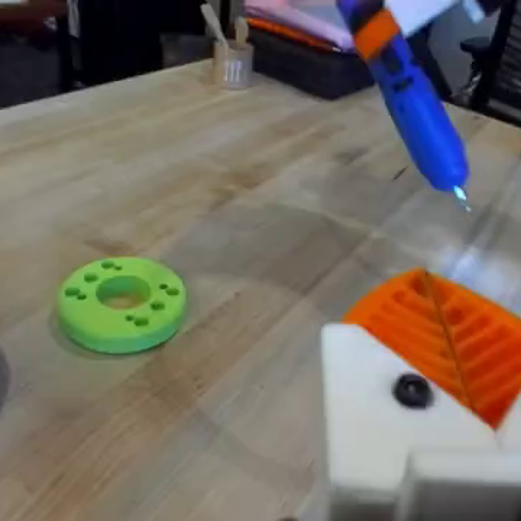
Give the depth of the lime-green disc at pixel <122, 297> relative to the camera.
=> 15.6 in
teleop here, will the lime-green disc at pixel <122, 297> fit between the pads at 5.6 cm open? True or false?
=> False
